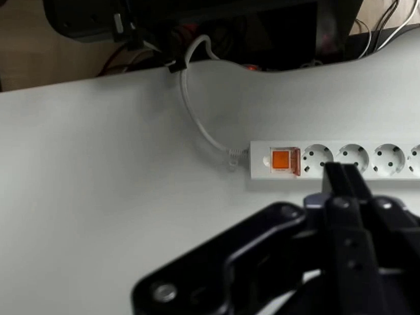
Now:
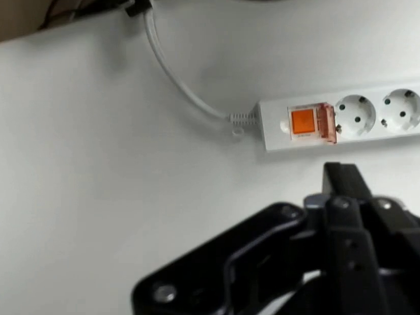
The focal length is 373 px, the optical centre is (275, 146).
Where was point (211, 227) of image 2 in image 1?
[203, 237]
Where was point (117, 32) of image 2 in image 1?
[161, 83]
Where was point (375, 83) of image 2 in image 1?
[338, 138]
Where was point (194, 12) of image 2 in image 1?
[215, 75]
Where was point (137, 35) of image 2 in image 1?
[174, 87]
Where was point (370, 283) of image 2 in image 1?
on the gripper
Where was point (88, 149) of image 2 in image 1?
[122, 163]
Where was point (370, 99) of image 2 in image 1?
[330, 149]
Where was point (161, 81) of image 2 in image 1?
[184, 119]
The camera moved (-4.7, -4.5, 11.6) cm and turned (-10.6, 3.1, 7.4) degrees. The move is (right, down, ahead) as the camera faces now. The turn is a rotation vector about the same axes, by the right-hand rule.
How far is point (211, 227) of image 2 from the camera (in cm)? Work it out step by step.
In image 1: (203, 237)
Lens distortion: small
Without the rotation = (203, 237) rotated by (10.6, -3.1, -7.4) degrees = (192, 177)
Shift in y = 177 - 227 = -50 px
Pixels from centre = 177 - 146 = 31 px
Depth = (focal length · move down - pixels from centre · move ahead) / shift = (373 · (-4.5) - 31 · 11.6) / (-50) = (-1678.5 - 359.6) / (-50) = -2038.1 / (-50) = 40.8 cm
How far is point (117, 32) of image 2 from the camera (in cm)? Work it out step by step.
In image 1: (161, 83)
Lens distortion: small
Without the rotation = (161, 83) rotated by (10.6, -3.1, -7.4) degrees = (120, 25)
Shift in y = 25 - 32 = -7 px, too small to triangulate
Estimated depth ≈ 35.7 cm
